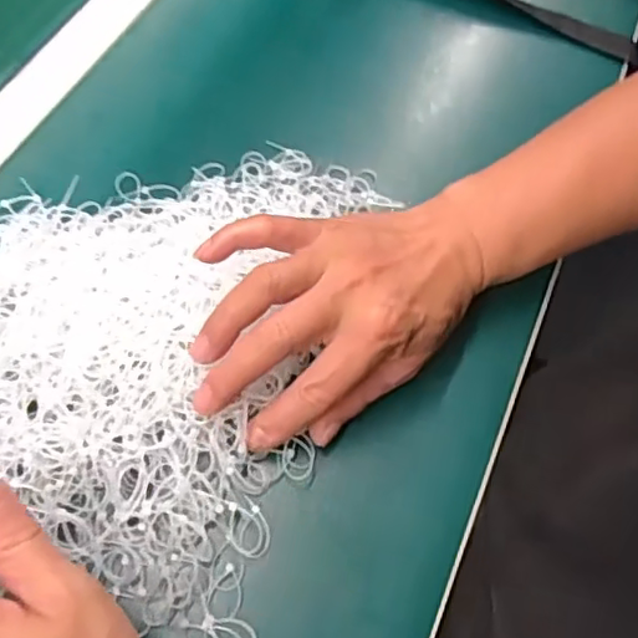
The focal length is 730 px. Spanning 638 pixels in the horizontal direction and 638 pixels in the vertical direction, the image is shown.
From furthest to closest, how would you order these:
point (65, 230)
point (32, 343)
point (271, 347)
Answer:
point (65, 230), point (32, 343), point (271, 347)

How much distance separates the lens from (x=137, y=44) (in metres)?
0.524

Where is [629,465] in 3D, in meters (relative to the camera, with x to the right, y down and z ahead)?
(0.119, 0.055, 0.286)

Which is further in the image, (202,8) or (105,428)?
(202,8)

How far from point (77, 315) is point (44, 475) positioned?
7.9cm

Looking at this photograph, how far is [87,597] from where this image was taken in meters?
0.289

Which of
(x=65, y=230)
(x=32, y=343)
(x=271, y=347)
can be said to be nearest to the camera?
(x=271, y=347)

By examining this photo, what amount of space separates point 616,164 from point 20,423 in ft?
1.062

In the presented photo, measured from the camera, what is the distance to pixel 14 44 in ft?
1.765

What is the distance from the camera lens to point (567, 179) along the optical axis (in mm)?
371

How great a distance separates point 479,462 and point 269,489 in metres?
0.107

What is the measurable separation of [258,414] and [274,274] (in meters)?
0.073

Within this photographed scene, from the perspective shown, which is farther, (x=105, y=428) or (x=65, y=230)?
(x=65, y=230)

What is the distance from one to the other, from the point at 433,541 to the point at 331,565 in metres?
0.050

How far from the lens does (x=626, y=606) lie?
246 millimetres

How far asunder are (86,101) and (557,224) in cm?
33.2

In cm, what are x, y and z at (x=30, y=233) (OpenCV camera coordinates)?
(-16.6, -5.0, 42.0)

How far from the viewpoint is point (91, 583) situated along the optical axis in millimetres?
294

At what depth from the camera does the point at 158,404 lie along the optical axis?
0.368 m

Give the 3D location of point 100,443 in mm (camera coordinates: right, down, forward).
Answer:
(-106, 60, 364)

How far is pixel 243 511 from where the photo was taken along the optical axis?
362mm

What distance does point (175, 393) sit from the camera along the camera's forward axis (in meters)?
0.370

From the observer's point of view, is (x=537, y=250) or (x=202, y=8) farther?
(x=202, y=8)
